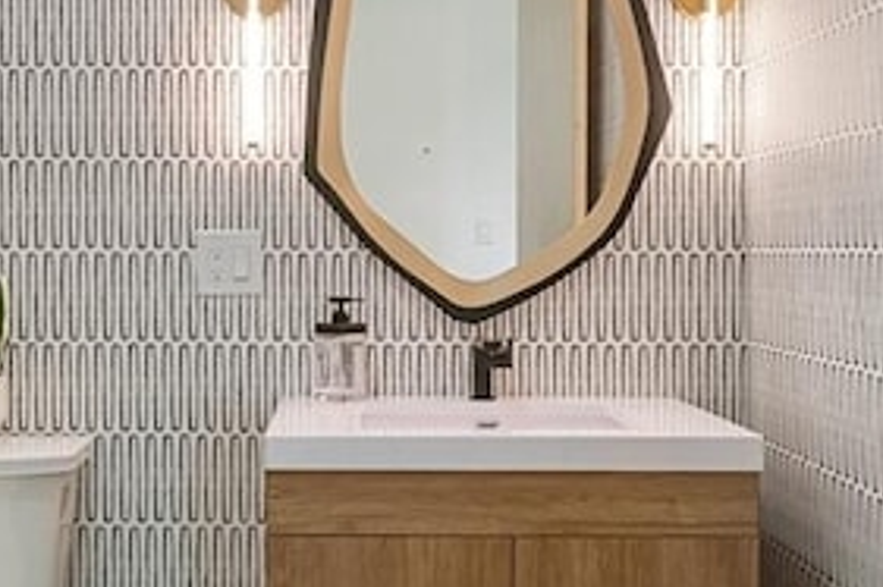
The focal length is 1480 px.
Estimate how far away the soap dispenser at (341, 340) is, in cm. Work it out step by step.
Endpoints: (341, 294), (341, 400)
Real span ≈ 19.4 cm
Apparent span = 400 - 294 = 106 px
Distance from the camera = focal length · real span / apparent span = 1480 · 19.4 / 106 = 270.9 cm
